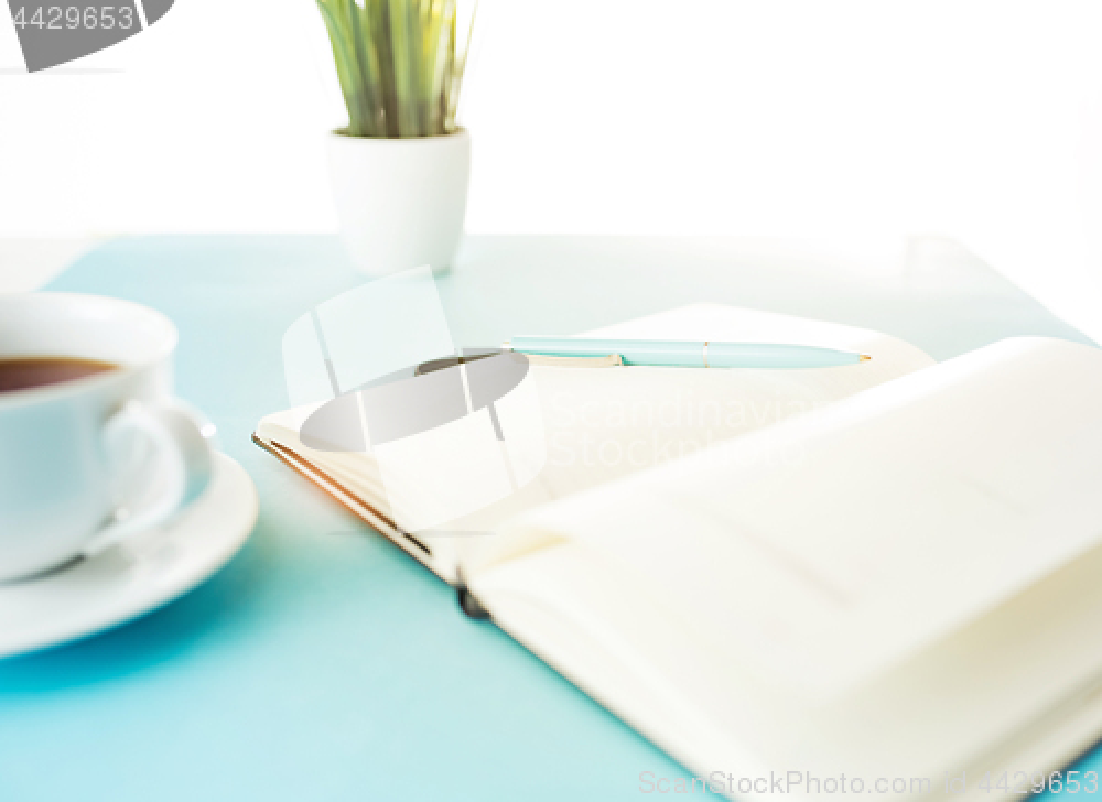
What depth does the camera see the coffee cup handle seen at (157, 457) at? [cm] Number only.
37.2
Tell me if the notebook page seen at (596, 424) is farther away than the white ceramic pot seen at (400, 199). Write 1 for yes and 0 for no.
0
Length of the straight line joining the notebook page seen at (596, 424) and the white ceramic pot seen at (400, 199)? [cm] Number only.
31.5
22 cm: is the spot at pixel (981, 395) farther than that from the camera? Write 1 for yes and 0 for no.
1
Does the spot at pixel (781, 580) sit beyond the 51 cm mark from the camera? Write 1 for yes and 0 for no.
0
As seen in the photo, which lies farther from the camera: the spot at pixel (362, 18) or the spot at pixel (512, 450)?
spot at pixel (362, 18)
Give the 3D distance separating the coffee cup handle seen at (157, 457) and the spot at pixel (781, 580). [cm] Number only.
17.1
